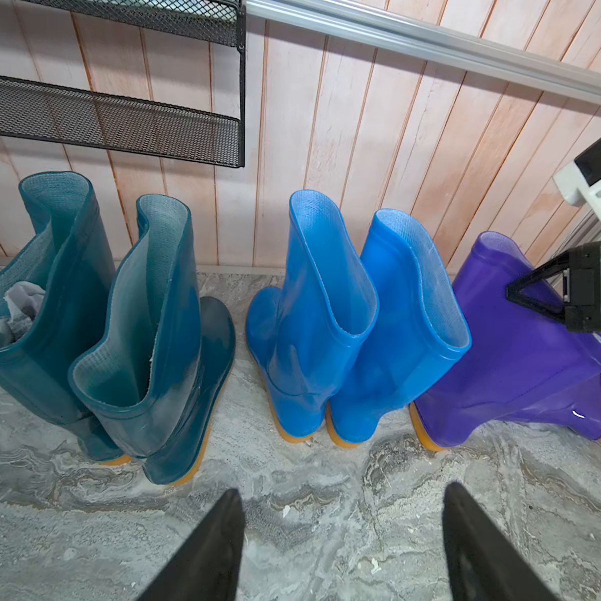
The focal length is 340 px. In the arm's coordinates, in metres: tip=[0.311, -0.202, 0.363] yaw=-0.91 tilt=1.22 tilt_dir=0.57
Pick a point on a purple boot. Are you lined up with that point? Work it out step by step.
Purple boot: at (530, 370)
Where the gripper would land if it went straight down: (266, 596)
Error right in the image ≈ 0.220 m
Error up in the image ≈ 0.153 m
Image right, in the arm's axes = (cos(yaw), sin(yaw)) = (cos(-0.91), sin(-0.91)) = (0.614, -0.790)
Image up, in the arm's axes = (-sin(yaw), cos(yaw)) = (0.790, 0.614)
Move = error right × image right + error up × image up = 0.220 × (0.614, -0.790) + 0.153 × (0.790, 0.614) = (0.256, -0.080) m
New position = tip + move = (0.311, -0.202) + (0.256, -0.080) = (0.567, -0.282) m
Length of the move = √(0.256² + (-0.080)²) = 0.268 m
Lined up (within 0.02 m)? 0.268 ≥ 0.02, so no
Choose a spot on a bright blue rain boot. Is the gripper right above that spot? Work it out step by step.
Bright blue rain boot: at (310, 322)
Where the gripper would land if it went straight down: (266, 596)
Error right in the image ≈ -0.001 m
Error up in the image ≈ 0.160 m
Image right, in the arm's axes = (cos(yaw), sin(yaw)) = (cos(-0.91), sin(-0.91)) = (0.614, -0.790)
Image up, in the arm's axes = (-sin(yaw), cos(yaw)) = (0.790, 0.614)
Move = error right × image right + error up × image up = -0.001 × (0.614, -0.790) + 0.160 × (0.790, 0.614) = (0.126, 0.099) m
New position = tip + move = (0.311, -0.202) + (0.126, 0.099) = (0.437, -0.103) m
Length of the move = √(0.126² + 0.099²) = 0.160 m
Lined up (within 0.02 m)? 0.160 ≥ 0.02, so no
